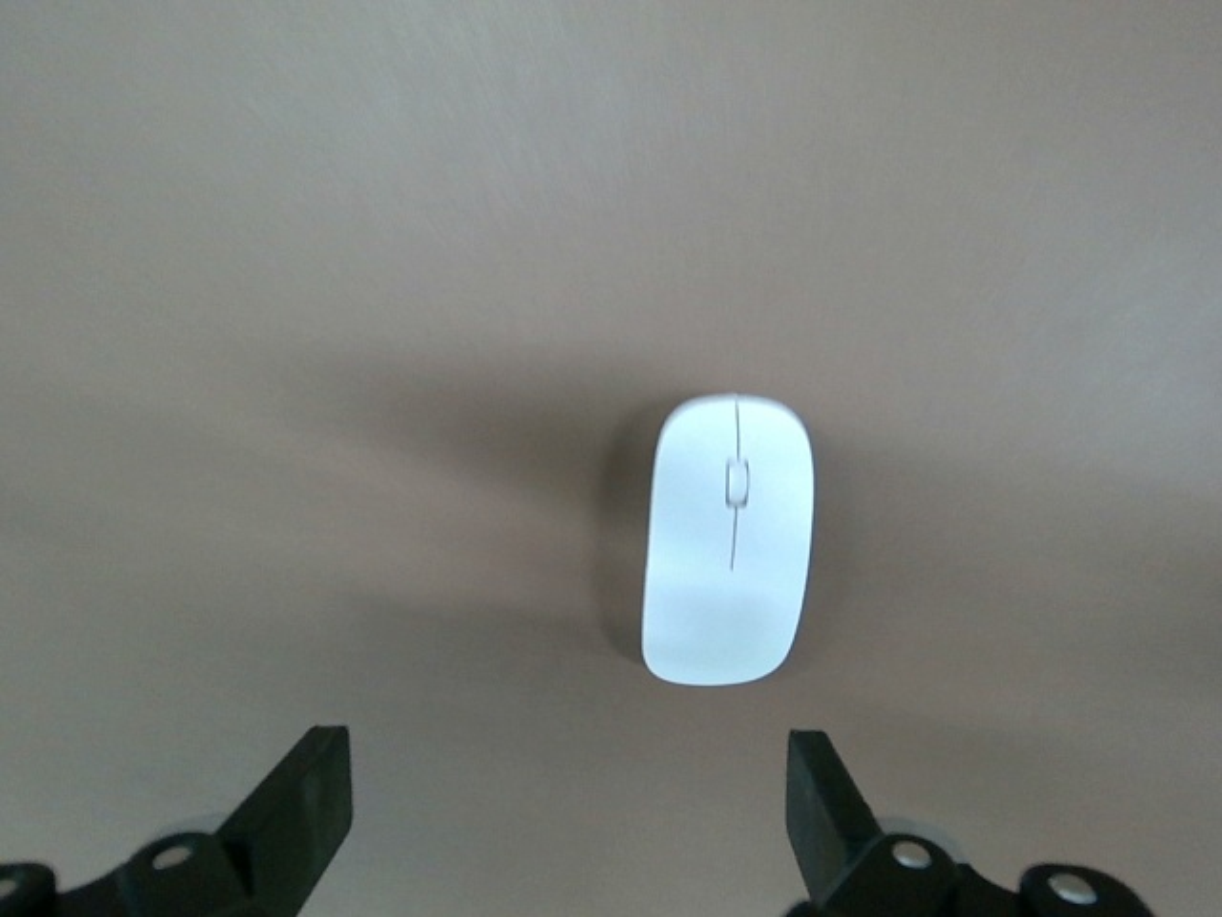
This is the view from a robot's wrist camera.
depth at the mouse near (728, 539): 26 centimetres
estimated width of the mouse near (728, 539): 6 centimetres
